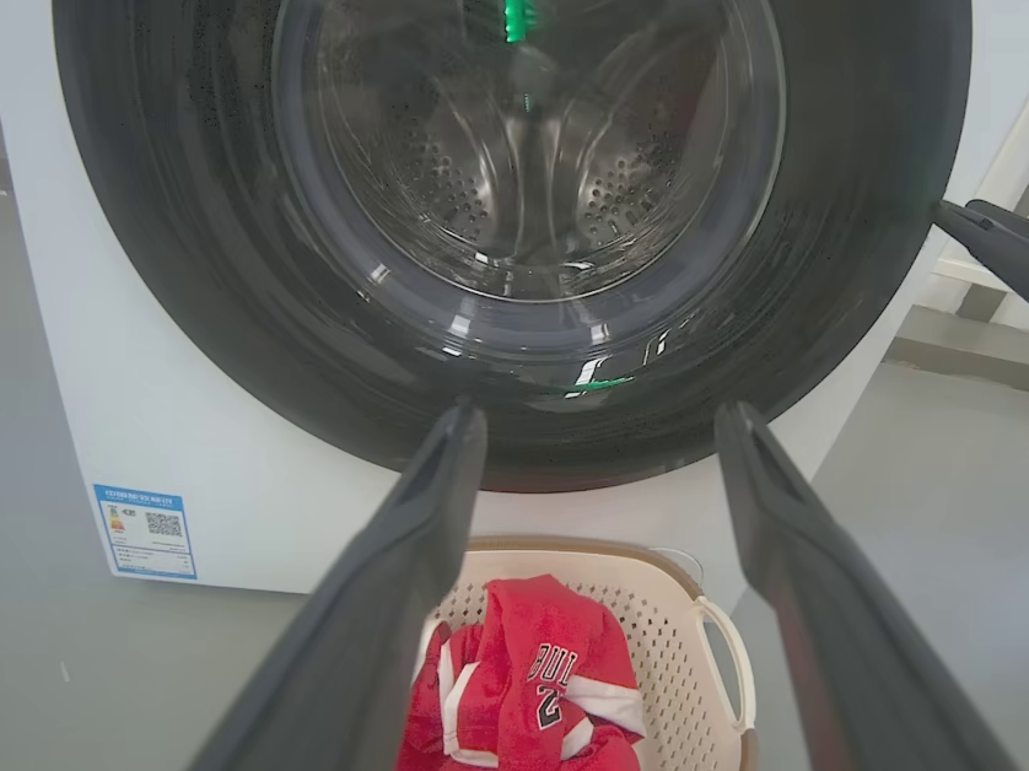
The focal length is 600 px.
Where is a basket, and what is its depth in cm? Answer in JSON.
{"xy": [699, 747], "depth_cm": 47.3}
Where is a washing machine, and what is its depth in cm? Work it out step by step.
Position in the image: (496, 149)
Edge pixels: (28, 250), (920, 250)
Apparent size = 920 − 28 = 892 px
Physical size ≈ 56.0 cm
Distance = focal length × physical size ÷ apparent size = 600 × 56.0 ÷ 892 = 37.7 cm
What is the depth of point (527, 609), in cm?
44.1
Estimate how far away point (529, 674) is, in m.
0.410
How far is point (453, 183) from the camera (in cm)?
41.7
